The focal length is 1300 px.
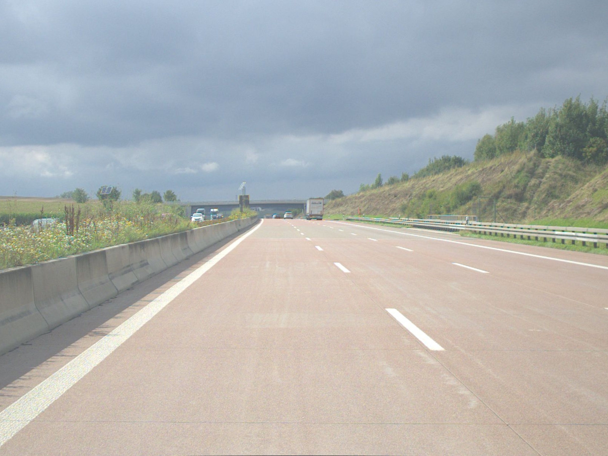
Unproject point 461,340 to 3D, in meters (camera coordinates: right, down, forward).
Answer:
(1.85, 1.32, 15.41)

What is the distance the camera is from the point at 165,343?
48.2 feet

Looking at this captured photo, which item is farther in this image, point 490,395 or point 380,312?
point 380,312

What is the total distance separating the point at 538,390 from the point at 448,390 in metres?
0.78

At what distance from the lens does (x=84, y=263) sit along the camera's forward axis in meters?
19.4

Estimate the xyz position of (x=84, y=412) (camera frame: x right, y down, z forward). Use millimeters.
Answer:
(-1649, 1375, 9765)

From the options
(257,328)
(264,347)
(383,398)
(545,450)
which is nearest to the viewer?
(545,450)

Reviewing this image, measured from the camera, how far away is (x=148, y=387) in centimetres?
1118

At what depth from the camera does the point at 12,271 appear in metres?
15.0

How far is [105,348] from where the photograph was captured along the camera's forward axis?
14176mm

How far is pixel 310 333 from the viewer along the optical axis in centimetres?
1609

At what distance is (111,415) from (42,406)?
74 cm

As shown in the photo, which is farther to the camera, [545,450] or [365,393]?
[365,393]

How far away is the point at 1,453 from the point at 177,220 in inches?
1214

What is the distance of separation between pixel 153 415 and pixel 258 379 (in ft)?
7.47

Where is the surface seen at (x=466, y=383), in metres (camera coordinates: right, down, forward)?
(1.46, 1.38, 11.71)

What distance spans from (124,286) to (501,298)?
6.67 metres

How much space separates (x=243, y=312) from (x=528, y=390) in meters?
8.52

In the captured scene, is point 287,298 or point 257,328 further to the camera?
point 287,298

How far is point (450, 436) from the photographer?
29.0 feet

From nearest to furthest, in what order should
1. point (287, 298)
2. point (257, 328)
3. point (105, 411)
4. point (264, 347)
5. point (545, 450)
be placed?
point (545, 450)
point (105, 411)
point (264, 347)
point (257, 328)
point (287, 298)

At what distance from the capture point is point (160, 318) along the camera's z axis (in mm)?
18134

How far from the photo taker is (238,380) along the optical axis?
1172cm
